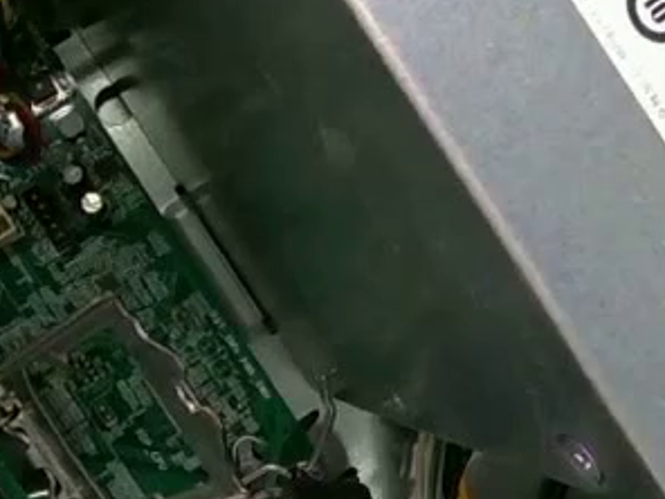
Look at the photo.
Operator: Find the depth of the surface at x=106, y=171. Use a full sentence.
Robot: The depth of the surface at x=106, y=171 is 21.0 cm.
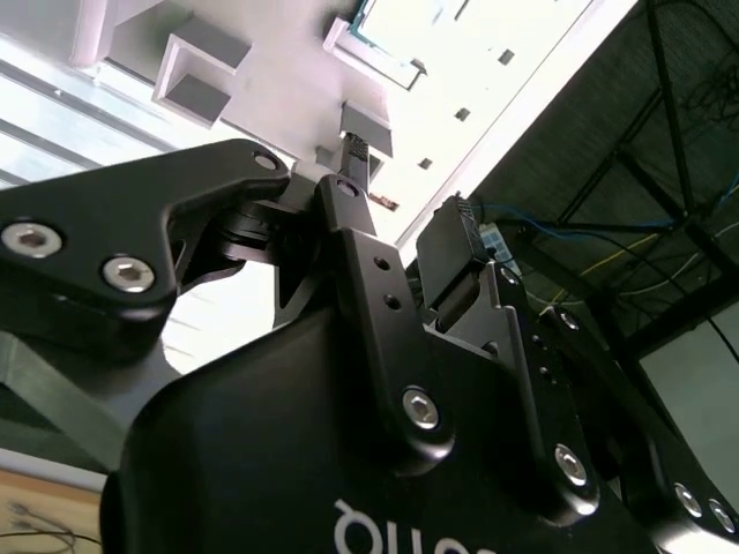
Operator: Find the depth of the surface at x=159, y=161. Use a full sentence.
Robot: The depth of the surface at x=159, y=161 is 9.0 cm.
